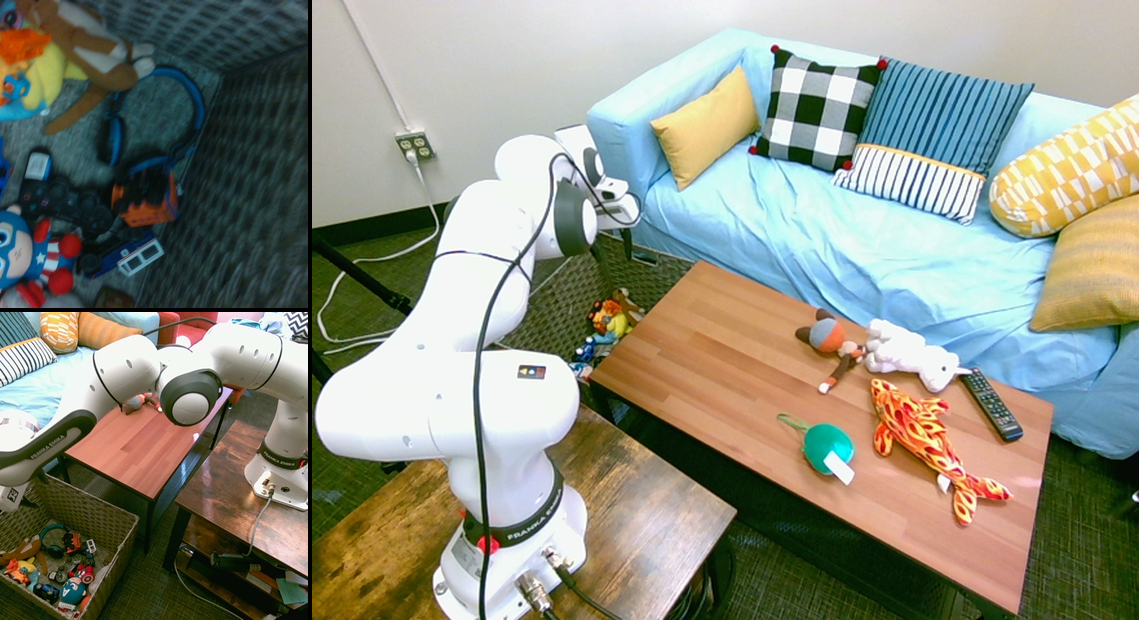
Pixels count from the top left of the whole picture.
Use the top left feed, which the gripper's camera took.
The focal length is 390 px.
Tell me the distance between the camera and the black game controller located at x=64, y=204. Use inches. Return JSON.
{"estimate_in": 21.1}
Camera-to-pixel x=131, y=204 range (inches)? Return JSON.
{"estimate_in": 19.8}
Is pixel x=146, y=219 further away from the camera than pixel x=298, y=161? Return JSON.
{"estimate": true}
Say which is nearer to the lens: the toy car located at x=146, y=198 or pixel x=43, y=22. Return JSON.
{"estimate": "pixel x=43, y=22"}
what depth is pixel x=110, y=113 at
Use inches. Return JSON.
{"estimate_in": 21.1}
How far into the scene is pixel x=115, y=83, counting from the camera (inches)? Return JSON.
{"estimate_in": 18.3}
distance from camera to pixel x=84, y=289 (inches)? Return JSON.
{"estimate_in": 23.8}
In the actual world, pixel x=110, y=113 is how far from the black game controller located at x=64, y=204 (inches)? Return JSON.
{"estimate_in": 5.5}
